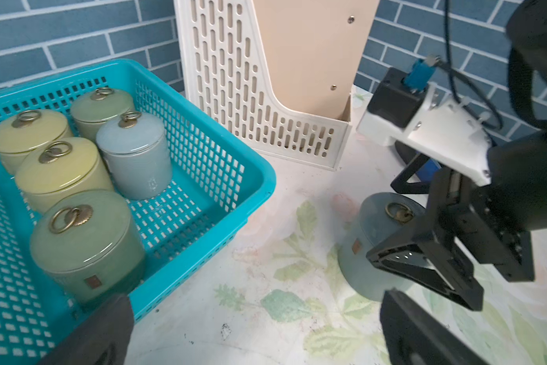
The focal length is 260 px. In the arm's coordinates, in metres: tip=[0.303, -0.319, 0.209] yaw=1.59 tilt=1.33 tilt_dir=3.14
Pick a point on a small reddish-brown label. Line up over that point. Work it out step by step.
Small reddish-brown label: at (355, 247)
Where the gripper would land: below the image
Error right in the image ≈ 0.115 m
Error up in the image ≈ 0.104 m
Image right, in the arm's axes = (cos(yaw), sin(yaw)) = (cos(1.59), sin(1.59)) = (-0.019, 1.000)
Image up, in the arm's axes = (-sin(yaw), cos(yaw)) = (-1.000, -0.019)
Move = error right · image right + error up · image up = 0.115 · (-0.019, 1.000) + 0.104 · (-1.000, -0.019) = (-0.106, 0.113) m
New position = tip + move = (0.303, -0.319) + (-0.106, 0.113) = (0.197, -0.206) m
Distance to move = √((-0.106)² + 0.113²) = 0.155 m
Lined up already (within 0.02 m)? 0.155 ≥ 0.02, so no
